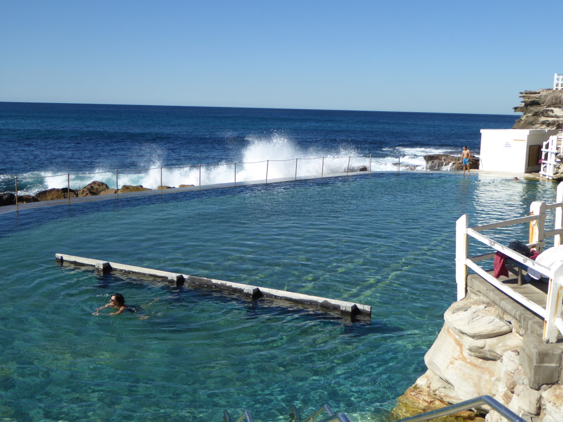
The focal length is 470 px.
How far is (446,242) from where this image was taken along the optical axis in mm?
13789

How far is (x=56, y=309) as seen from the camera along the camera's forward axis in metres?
9.41

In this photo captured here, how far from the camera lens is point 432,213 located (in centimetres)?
1802

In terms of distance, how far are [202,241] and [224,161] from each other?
41.7 m

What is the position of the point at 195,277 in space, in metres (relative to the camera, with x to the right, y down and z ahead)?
(-1.95, 1.50, 10.70)

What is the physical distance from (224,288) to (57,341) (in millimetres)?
3464

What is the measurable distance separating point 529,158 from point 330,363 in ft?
86.2

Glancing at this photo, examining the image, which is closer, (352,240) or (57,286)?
(57,286)

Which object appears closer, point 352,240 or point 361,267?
point 361,267

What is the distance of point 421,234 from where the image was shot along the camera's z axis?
14.8 m

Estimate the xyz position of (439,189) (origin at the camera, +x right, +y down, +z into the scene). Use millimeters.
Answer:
(8098, -1127, 24297)

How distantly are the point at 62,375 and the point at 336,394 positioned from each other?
162 inches

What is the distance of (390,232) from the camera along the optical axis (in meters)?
15.1

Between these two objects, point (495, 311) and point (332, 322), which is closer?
point (495, 311)

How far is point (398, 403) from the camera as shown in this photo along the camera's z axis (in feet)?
21.0

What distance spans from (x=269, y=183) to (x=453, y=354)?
2088 cm

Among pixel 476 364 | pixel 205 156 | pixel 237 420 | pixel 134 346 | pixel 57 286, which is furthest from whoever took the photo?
pixel 205 156

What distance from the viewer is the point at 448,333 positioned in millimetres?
6090

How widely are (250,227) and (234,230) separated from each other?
59cm

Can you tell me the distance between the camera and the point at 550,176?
26.2 m

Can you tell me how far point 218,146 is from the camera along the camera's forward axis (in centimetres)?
7350

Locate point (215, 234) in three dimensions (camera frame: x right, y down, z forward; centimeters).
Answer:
(-208, 75, 1491)

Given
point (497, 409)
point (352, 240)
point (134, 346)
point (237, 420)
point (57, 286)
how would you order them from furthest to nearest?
point (352, 240) → point (57, 286) → point (134, 346) → point (237, 420) → point (497, 409)
